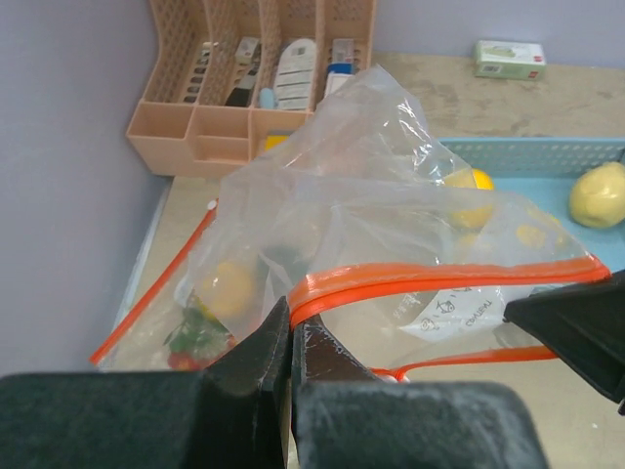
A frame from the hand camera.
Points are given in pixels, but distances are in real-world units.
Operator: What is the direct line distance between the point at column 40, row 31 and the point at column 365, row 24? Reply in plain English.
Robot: distance from the point at column 40, row 31 to the point at column 365, row 24 is roughly 495 mm
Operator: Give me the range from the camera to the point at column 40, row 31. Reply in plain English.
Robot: The image puts the point at column 40, row 31 at a depth of 372 mm.
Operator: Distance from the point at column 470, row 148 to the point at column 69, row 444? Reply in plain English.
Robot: The distance from the point at column 69, row 444 to the point at column 470, row 148 is 556 mm.
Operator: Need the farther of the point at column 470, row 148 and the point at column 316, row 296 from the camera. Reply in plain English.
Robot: Comparing the point at column 470, row 148 with the point at column 316, row 296, the object at greater depth is the point at column 470, row 148.
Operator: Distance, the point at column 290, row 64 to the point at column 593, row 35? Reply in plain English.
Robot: Taking depth into account, the point at column 290, row 64 and the point at column 593, row 35 are 518 mm apart.
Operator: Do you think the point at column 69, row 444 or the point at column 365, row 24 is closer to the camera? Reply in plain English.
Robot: Comparing how far the point at column 69, row 444 and the point at column 365, row 24 are from the camera, the nearer is the point at column 69, row 444.
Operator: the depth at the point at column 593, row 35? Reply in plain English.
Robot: In this image, the depth of the point at column 593, row 35 is roughly 640 mm.
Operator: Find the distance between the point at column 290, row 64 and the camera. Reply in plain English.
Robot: The camera depth at the point at column 290, row 64 is 618 mm.
